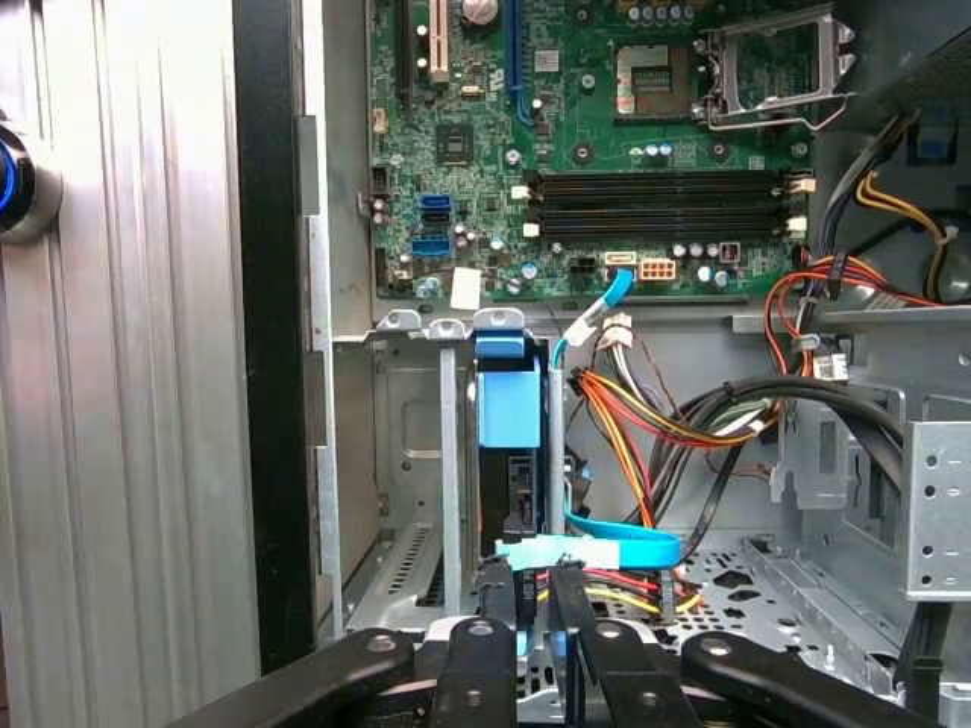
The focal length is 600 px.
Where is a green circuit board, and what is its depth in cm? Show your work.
Pixel: (457, 140)
Edges: (372, 150), (810, 150)
Size in the image = 810 - 372 = 438 px
Actual size ~ 24.8 cm
Depth = focal length * actual size / size in the image = 600 * 24.8 / 438 = 34.0 cm
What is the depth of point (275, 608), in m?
0.203
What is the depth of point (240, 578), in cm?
39.2
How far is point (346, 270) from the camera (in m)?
0.308
